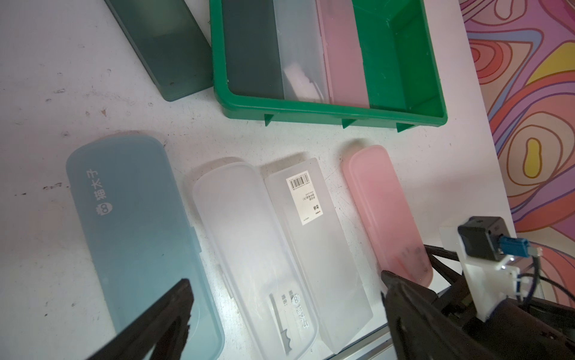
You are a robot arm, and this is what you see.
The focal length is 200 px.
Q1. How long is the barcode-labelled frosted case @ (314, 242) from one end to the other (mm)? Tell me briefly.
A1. I'd guess 210 millimeters.

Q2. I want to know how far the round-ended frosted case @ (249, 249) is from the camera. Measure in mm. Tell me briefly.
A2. Maybe 219 millimeters.

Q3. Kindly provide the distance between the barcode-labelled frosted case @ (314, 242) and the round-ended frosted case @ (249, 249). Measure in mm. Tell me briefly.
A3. It comes to 78 millimeters.

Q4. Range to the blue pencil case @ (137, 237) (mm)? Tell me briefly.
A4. It's about 177 millimeters away.

